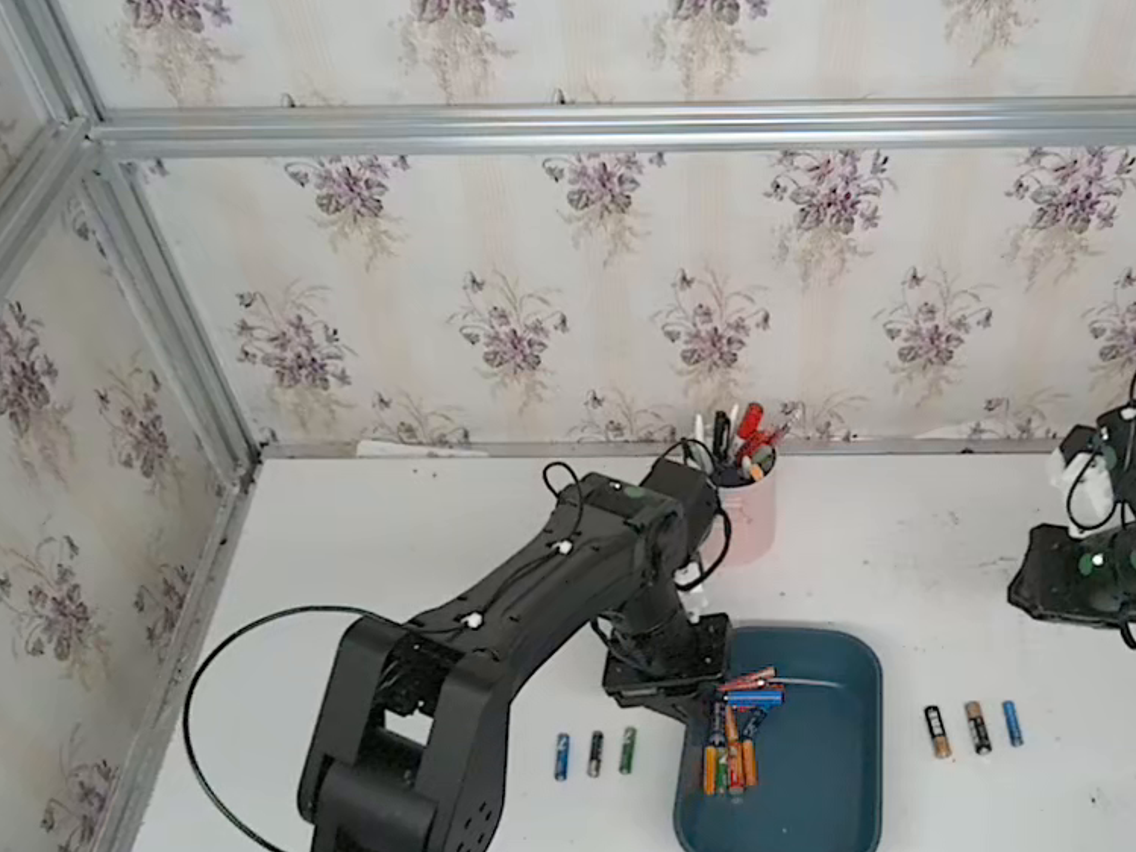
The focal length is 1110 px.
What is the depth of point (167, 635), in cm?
112.2
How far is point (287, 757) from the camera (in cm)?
58.1
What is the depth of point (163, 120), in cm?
95.1
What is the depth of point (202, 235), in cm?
105.9
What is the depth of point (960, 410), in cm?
124.5
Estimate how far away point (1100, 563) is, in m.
0.754
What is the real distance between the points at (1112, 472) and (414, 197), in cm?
69.0
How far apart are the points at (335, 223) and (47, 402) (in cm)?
29.7
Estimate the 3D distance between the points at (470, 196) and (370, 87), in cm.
12.7
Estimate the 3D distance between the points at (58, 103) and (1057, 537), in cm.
88.0
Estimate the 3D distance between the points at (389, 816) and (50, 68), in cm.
72.3
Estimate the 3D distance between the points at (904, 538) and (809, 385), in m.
0.202
